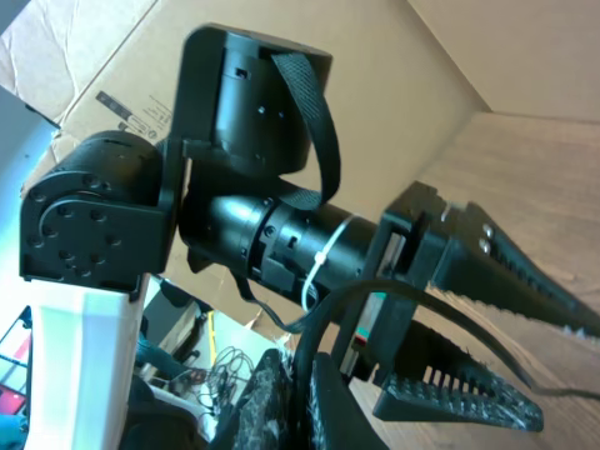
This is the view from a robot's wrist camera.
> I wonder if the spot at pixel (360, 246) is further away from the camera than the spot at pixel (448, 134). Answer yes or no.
No.
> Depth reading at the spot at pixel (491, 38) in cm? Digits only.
69.1
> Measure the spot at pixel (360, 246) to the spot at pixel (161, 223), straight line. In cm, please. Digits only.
9.4
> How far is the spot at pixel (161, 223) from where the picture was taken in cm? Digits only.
19.2
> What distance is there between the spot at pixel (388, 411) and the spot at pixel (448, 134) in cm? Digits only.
89.3
